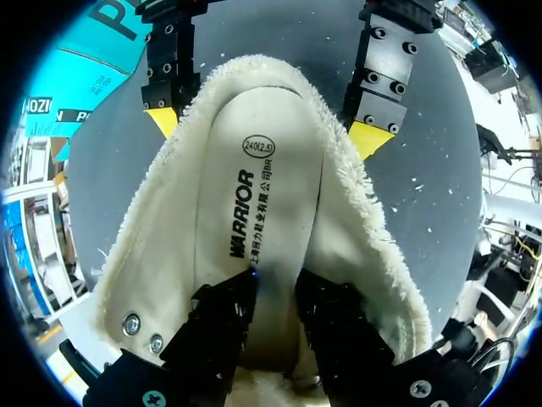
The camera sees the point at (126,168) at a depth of 4.8 inches.
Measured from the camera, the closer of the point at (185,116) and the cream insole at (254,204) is the point at (185,116).
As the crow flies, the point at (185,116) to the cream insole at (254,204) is 2.3 inches.
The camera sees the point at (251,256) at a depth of 4.0 inches.
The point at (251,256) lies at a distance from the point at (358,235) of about 2.4 inches.
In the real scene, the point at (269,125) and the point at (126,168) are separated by 5.6 inches, point to point.
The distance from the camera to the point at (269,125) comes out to 3.5 inches.
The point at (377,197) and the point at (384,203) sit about 0.3 inches from each other.
